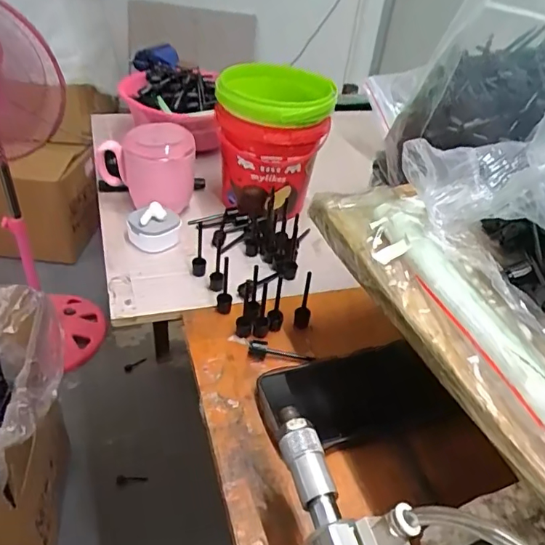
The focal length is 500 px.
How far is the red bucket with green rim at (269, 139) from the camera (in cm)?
60.4
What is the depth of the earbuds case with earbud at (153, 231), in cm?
55.1
